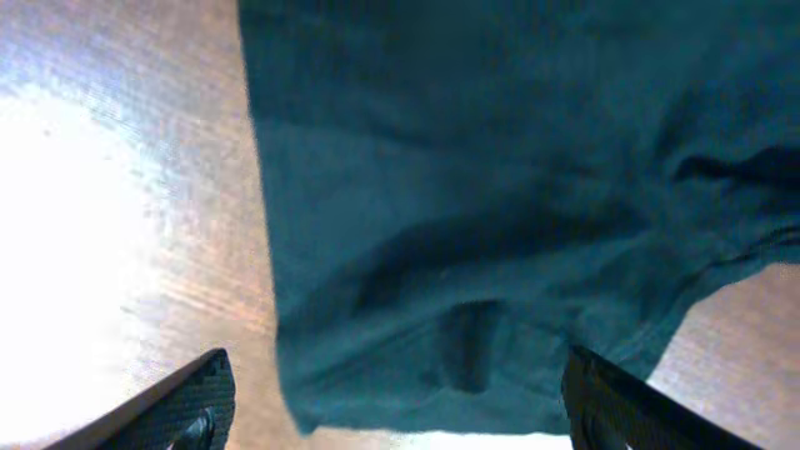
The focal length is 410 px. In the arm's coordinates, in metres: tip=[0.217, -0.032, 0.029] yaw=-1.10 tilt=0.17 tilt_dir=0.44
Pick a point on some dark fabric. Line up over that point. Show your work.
Dark fabric: at (529, 151)
Where the gripper would land: (397, 293)
Gap right in the image ≈ 0.039 m
Gap up in the image ≈ 0.046 m
Image right, in the arm's axes = (cos(yaw), sin(yaw)) = (cos(-1.10), sin(-1.10)) = (0.454, -0.891)
Image up, in the arm's axes = (-sin(yaw), cos(yaw)) = (0.891, 0.454)
Move = gap right · image right + gap up · image up = 0.039 · (0.454, -0.891) + 0.046 · (0.891, 0.454) = (0.059, -0.014) m
New position = tip + move = (0.217, -0.032) + (0.059, -0.014) = (0.276, -0.046) m
Distance to move = √(0.059² + (-0.014)²) = 0.061 m
Lined up already (within 0.02 m)? 0.061 ≥ 0.02, so no
